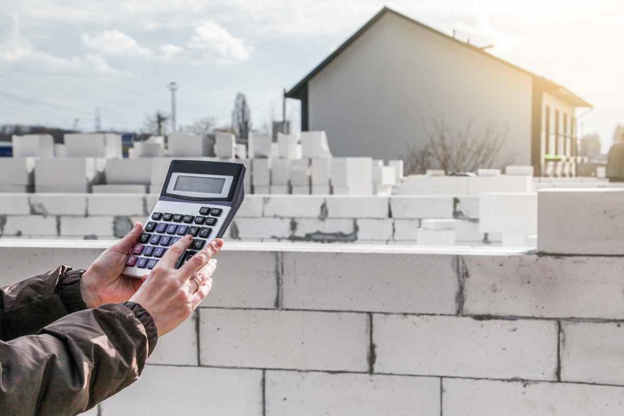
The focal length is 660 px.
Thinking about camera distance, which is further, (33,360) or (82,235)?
(82,235)

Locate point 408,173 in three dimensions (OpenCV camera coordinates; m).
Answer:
(4.82, -1.70, 32.78)

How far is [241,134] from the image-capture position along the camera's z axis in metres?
66.8

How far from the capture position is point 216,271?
3.24 m

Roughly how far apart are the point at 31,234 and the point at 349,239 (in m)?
5.20

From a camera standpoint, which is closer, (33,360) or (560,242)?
(33,360)

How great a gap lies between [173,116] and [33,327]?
60176 mm

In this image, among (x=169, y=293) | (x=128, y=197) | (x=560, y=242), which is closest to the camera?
(x=169, y=293)

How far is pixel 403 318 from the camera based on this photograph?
10.3ft

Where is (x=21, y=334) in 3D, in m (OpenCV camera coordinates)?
(-0.82, 0.36, 1.85)

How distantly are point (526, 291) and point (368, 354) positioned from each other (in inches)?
31.5

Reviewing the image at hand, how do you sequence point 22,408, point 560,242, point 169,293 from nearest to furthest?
1. point 22,408
2. point 169,293
3. point 560,242

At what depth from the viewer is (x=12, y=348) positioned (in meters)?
1.37

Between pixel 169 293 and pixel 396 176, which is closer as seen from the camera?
pixel 169 293

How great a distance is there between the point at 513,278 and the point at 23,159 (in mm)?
13561

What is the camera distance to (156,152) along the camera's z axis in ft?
60.2

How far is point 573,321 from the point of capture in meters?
3.00

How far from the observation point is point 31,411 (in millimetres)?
1338

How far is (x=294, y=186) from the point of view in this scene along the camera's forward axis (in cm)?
1595

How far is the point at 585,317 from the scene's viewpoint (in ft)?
9.82

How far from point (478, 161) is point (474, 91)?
3471mm

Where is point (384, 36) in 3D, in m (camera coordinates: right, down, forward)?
(3.64, -8.68, 33.12)

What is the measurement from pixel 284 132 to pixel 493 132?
10.5 meters
